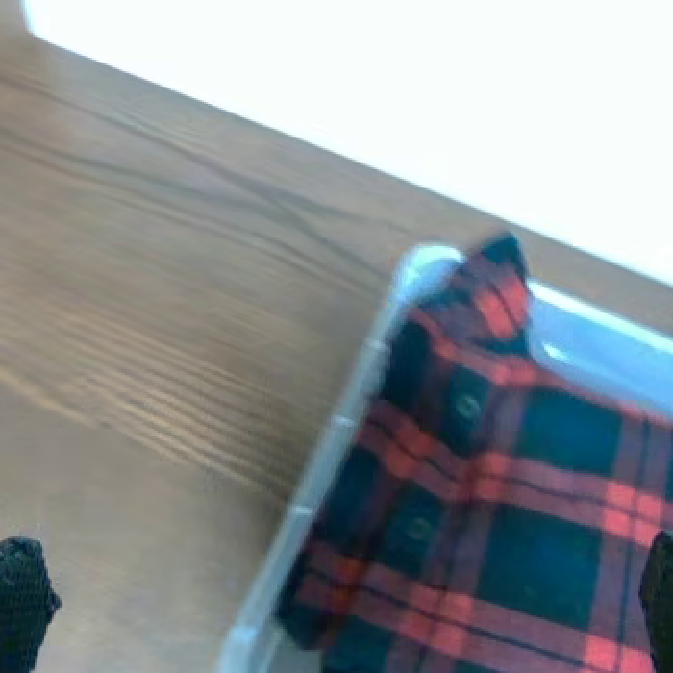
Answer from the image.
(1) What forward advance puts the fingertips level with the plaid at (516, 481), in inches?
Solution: 7.3 inches
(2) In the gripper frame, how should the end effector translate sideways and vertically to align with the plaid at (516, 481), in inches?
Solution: right by 3.7 inches, then down by 5.1 inches
